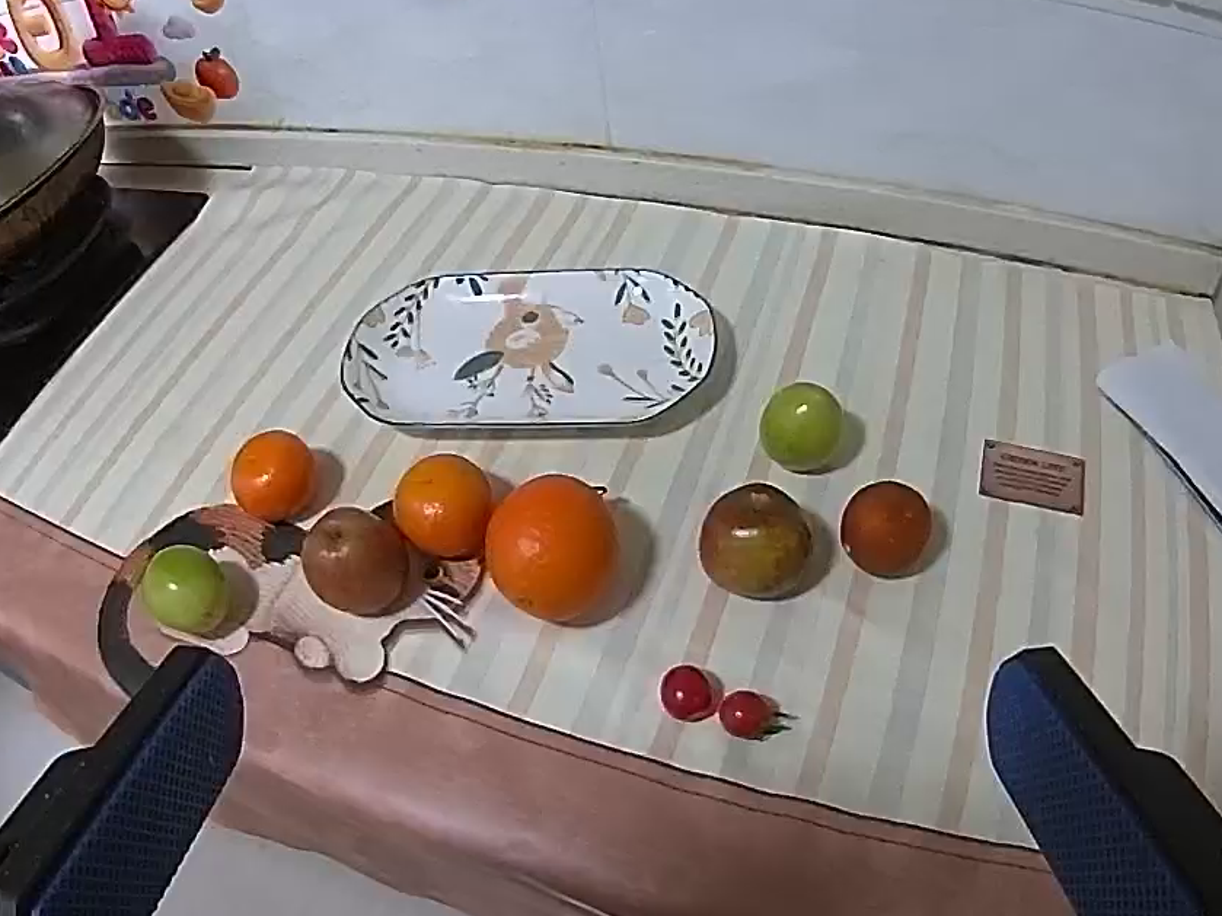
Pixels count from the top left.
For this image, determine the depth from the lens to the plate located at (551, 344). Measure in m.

about 0.669m

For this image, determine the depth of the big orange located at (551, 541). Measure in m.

about 0.488m

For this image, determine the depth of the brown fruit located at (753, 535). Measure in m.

about 0.488m

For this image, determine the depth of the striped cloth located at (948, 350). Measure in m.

about 0.637m

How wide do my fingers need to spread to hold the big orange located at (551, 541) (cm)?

about 7.4cm

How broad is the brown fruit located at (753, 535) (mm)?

about 62mm

